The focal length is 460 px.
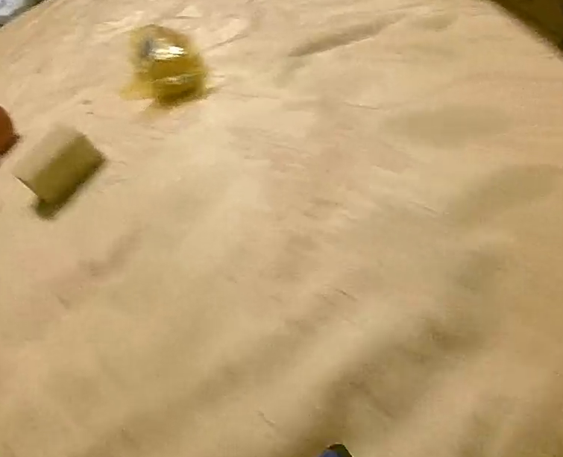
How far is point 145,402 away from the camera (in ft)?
0.497

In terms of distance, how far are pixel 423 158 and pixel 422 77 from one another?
0.078 m

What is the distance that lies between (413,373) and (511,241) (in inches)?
2.85

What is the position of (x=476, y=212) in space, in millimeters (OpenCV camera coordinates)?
(83, -10, 182)

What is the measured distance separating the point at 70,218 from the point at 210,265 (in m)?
0.110

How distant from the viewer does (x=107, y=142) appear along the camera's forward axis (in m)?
0.295

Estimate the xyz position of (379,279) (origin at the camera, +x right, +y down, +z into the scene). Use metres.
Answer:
(0.037, 0.017, 0.168)

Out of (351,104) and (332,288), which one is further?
(351,104)

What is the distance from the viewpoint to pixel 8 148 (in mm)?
354

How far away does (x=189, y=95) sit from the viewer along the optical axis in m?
0.310

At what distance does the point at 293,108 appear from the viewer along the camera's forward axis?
25.9cm

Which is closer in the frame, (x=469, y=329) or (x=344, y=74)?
(x=469, y=329)

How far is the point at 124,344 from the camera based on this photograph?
17.1cm

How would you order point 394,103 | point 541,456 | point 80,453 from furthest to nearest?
point 394,103
point 80,453
point 541,456

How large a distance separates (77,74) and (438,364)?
0.460m

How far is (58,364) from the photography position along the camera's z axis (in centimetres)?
17.2

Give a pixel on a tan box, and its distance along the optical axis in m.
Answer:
(60,165), 0.263 m

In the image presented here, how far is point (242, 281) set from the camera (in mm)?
180
